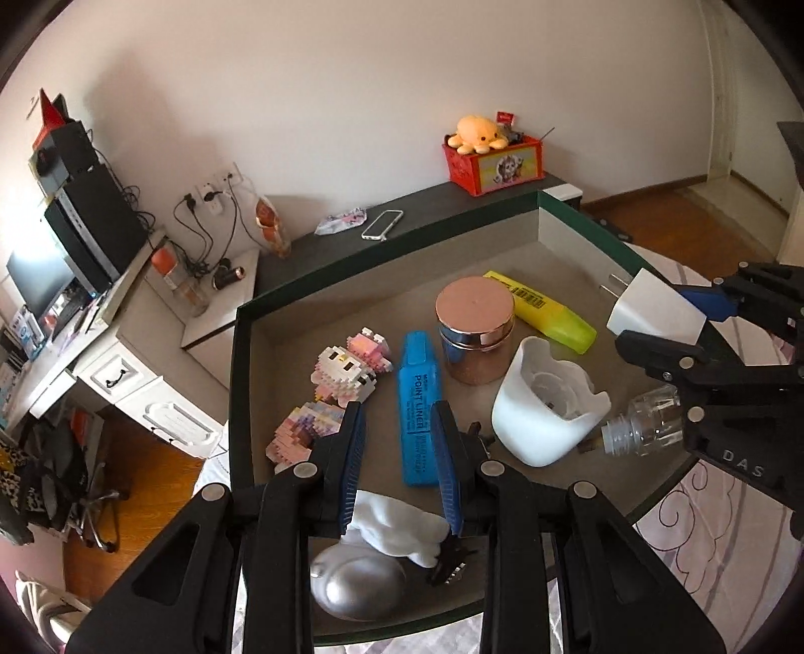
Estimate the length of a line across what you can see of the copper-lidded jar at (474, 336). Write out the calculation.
Real size ≈ 6.6 cm
Edges: (474, 276), (475, 385)
Apparent size = √((475 − 474)² + (385 − 276)²) = 109 px
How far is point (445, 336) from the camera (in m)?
0.170
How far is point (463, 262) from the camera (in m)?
0.258
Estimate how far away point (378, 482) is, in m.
0.163
